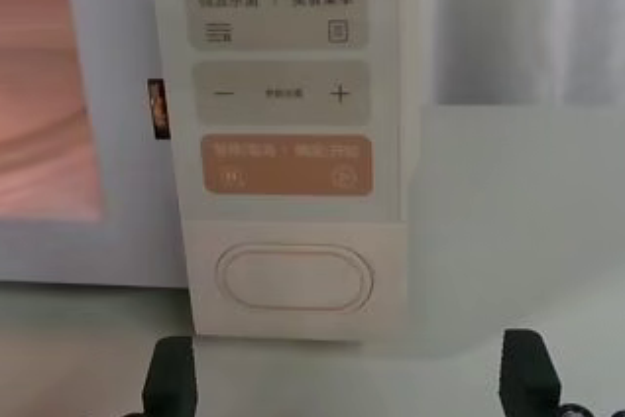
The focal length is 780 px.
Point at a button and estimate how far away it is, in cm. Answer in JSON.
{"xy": [297, 278], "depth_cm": 28.4}
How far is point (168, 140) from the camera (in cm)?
28.3
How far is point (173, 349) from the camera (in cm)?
16.8
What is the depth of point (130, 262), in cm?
32.2
